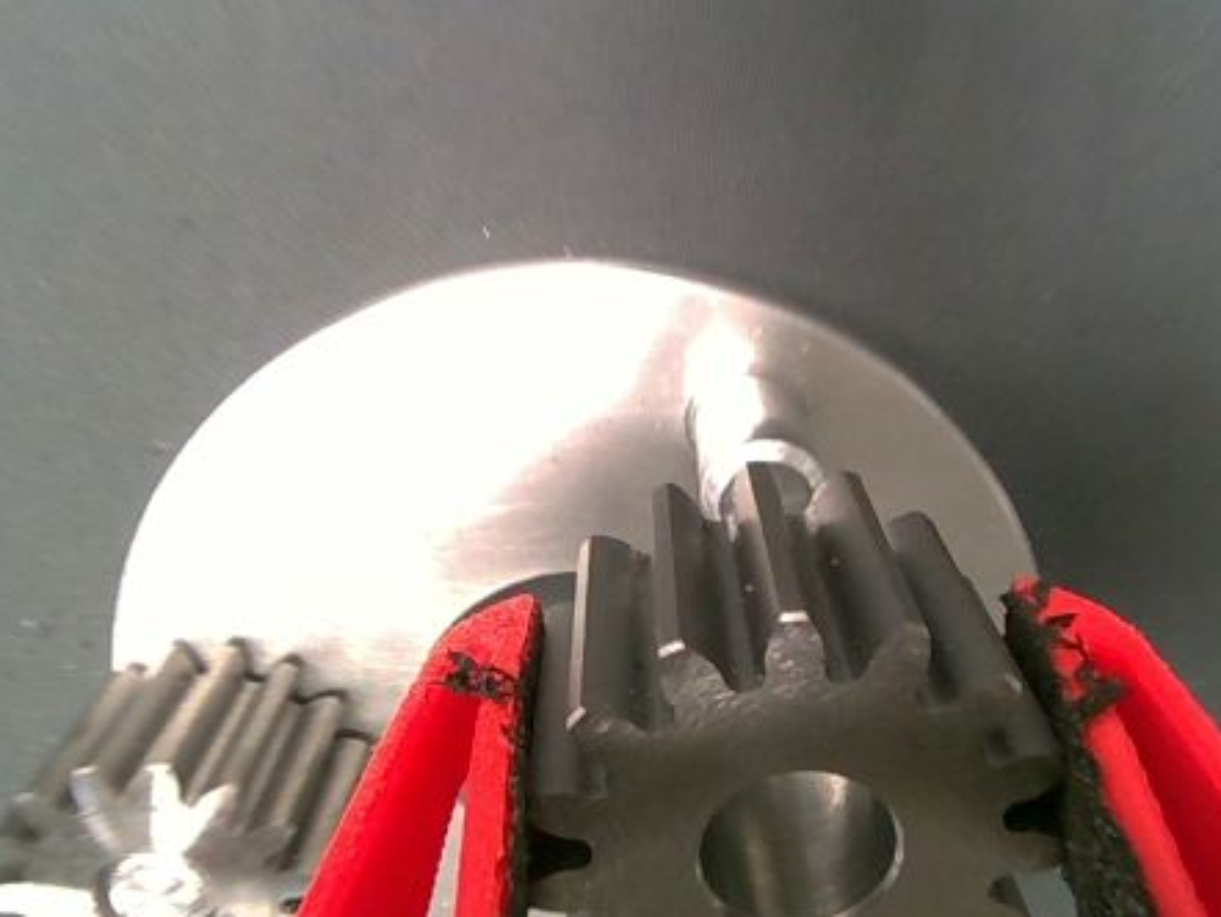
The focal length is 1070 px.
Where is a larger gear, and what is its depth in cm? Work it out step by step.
Position in the image: (794, 738)
Edges: (537, 740), (1053, 740)
Apparent size = 1053 - 537 = 516 px
True size ≈ 3.9 cm
Depth = focal length × true size / apparent size = 1070 × 3.9 / 516 = 8.1 cm
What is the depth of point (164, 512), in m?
0.148
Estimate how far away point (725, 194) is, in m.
0.143
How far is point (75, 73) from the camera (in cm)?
13.4
